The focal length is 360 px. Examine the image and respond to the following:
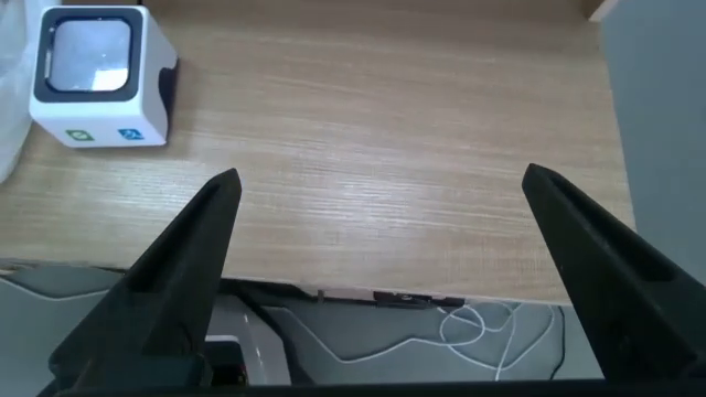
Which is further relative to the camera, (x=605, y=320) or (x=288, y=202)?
(x=288, y=202)

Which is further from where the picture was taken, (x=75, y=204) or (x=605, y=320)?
(x=75, y=204)

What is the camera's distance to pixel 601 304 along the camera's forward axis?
0.083m

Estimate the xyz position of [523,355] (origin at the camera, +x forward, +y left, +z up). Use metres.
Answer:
(1.125, -0.542, -0.506)

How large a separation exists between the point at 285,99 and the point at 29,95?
0.762 feet

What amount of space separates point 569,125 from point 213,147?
0.386m

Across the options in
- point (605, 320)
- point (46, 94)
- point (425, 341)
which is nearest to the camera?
point (605, 320)

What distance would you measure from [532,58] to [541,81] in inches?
1.23

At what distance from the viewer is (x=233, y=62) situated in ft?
1.281

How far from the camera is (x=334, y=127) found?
1.226ft

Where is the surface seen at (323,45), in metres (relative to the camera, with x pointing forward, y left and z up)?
(0.408, 0.032, 0.171)

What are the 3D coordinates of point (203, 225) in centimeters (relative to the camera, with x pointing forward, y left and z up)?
(9.5, 3.9, -0.8)

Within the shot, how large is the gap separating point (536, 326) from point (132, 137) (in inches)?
48.15

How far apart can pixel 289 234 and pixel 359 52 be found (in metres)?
0.223

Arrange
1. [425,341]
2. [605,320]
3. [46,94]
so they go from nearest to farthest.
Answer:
[605,320]
[46,94]
[425,341]

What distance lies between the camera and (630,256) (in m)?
0.082

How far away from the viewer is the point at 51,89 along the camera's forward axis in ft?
0.984

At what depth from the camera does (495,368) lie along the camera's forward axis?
3.673 feet

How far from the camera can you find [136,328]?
67 mm

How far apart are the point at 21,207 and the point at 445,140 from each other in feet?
1.333

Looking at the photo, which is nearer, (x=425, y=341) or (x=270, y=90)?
(x=270, y=90)

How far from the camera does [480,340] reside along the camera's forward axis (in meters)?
1.129

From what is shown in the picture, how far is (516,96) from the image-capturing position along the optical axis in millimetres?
407
